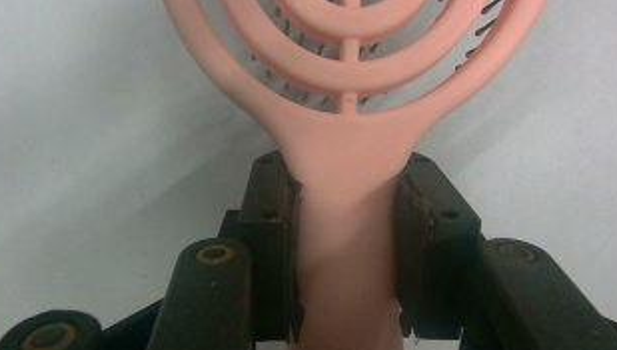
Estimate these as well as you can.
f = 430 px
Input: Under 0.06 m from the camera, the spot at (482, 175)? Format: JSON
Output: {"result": false}
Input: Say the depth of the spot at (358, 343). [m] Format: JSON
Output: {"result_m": 0.078}
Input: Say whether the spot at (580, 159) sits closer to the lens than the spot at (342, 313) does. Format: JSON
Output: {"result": false}
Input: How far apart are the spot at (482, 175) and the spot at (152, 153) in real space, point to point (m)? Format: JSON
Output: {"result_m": 0.095}
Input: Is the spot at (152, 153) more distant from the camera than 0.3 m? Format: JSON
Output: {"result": false}
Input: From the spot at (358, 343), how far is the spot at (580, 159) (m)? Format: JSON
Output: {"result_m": 0.090}
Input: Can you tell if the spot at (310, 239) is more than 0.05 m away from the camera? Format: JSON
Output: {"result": true}
